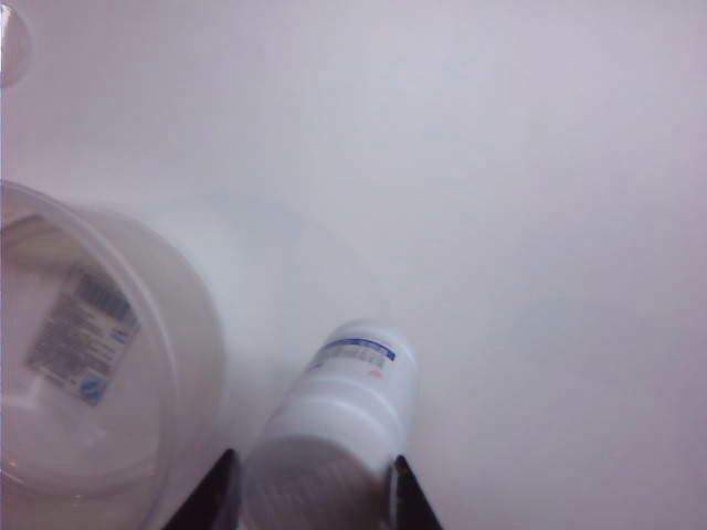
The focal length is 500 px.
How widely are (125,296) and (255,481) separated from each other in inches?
6.94

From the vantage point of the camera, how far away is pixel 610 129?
9.48 inches

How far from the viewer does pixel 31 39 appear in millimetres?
245

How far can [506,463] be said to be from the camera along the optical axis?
0.251 meters

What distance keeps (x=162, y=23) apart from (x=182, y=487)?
229 millimetres

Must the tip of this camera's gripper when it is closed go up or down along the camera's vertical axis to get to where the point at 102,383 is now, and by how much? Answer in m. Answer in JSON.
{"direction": "down", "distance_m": 0.023}

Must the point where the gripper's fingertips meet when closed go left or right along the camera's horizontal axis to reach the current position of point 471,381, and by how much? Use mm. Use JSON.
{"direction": "right", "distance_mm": 64}

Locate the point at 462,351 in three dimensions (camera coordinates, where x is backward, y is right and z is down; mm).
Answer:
(-248, 51, 44)

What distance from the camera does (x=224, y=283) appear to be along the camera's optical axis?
0.249m

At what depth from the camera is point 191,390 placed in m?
0.251

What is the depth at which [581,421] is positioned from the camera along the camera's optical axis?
0.249 meters

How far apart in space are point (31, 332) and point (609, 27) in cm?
31.8

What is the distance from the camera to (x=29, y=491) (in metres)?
0.258

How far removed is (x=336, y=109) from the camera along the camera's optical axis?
0.243 meters

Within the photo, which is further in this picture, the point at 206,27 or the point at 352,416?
the point at 206,27

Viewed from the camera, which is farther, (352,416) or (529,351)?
(529,351)

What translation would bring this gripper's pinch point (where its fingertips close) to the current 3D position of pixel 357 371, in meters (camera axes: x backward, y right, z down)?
(-0.034, 0.008, -0.009)

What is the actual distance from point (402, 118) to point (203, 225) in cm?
11.0

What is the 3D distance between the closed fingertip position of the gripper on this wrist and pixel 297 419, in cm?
1.1

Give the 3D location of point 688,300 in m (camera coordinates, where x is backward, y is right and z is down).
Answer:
(-0.244, 0.159, 0.018)

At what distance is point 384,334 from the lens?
6.37 inches

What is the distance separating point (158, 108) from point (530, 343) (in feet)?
0.705

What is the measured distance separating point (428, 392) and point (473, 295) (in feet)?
0.175

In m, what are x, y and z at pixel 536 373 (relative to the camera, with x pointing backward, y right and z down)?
(-0.248, 0.087, 0.054)

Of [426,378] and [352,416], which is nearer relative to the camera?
[352,416]
